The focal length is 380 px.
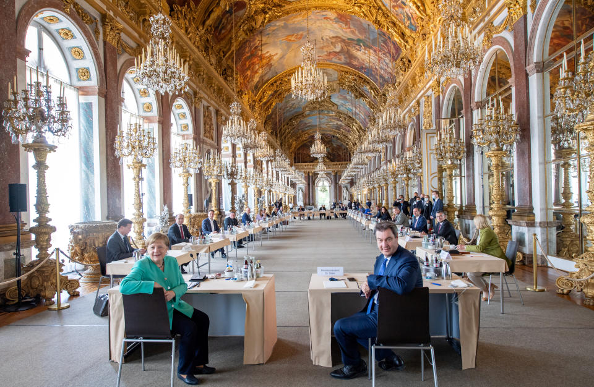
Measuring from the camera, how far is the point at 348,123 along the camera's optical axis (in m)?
36.8

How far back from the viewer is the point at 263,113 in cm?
2838

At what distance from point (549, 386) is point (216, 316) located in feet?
10.8

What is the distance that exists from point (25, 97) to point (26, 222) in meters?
2.15

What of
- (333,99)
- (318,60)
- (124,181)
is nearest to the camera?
(124,181)

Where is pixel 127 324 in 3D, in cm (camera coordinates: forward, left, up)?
(312, 141, -108)

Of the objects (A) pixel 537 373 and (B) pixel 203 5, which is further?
(B) pixel 203 5

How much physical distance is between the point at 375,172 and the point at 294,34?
355 inches

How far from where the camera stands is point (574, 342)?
3969 millimetres

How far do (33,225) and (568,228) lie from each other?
9.97 m

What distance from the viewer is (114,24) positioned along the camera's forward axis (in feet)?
29.3

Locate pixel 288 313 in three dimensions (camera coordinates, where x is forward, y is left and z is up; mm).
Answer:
(5230, 116, -1660)

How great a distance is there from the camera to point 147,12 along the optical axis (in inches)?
407

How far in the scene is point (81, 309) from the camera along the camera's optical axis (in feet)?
18.3

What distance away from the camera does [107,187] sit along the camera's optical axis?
8.65 m

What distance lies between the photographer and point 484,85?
10375mm

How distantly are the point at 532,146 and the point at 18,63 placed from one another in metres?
9.73

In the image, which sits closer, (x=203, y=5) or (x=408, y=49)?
(x=203, y=5)

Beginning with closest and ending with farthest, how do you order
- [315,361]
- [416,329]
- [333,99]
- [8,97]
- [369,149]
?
[416,329] < [315,361] < [8,97] < [369,149] < [333,99]

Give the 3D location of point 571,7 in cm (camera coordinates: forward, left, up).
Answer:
(707, -514, 348)

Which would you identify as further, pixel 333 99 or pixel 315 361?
pixel 333 99

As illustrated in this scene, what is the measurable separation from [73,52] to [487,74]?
10171mm

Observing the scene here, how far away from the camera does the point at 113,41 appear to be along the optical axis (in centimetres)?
898
